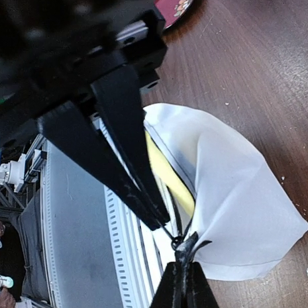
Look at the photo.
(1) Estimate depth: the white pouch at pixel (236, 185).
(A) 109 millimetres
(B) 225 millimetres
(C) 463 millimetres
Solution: A
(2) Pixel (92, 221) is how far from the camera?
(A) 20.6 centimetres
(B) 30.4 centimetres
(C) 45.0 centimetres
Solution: C
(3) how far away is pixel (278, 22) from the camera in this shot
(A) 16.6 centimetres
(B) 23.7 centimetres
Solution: B
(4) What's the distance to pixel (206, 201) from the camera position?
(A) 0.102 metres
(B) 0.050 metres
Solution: A
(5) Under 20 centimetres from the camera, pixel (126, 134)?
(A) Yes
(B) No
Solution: A
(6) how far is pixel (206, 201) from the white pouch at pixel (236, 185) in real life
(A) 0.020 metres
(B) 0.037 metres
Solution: A
